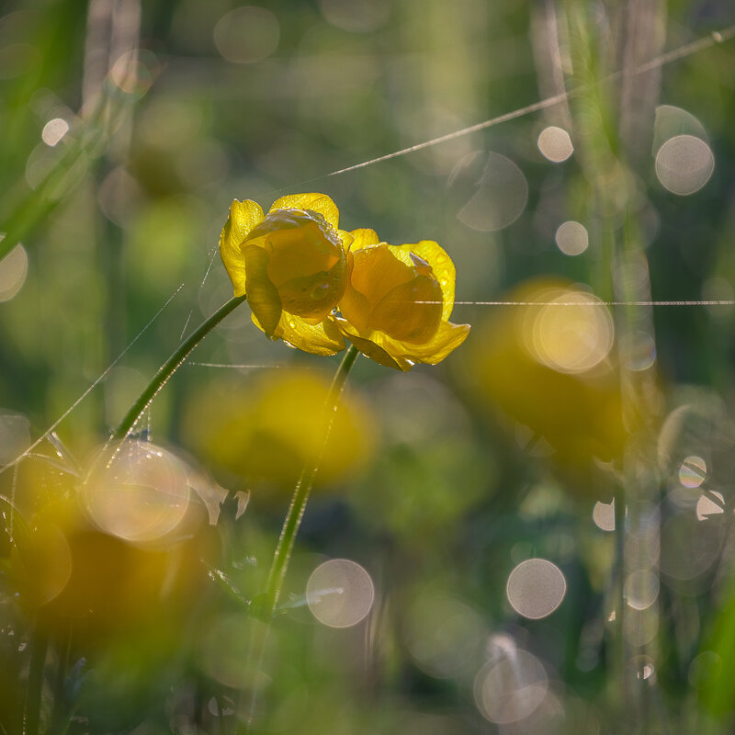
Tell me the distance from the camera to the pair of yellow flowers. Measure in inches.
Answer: Approximately 9.3 inches.
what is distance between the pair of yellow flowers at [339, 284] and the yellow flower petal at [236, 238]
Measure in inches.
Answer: Approximately 1.0 inches.
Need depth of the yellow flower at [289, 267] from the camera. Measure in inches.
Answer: Approximately 9.1 inches.
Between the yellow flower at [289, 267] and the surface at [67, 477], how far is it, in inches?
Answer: Approximately 2.3 inches.
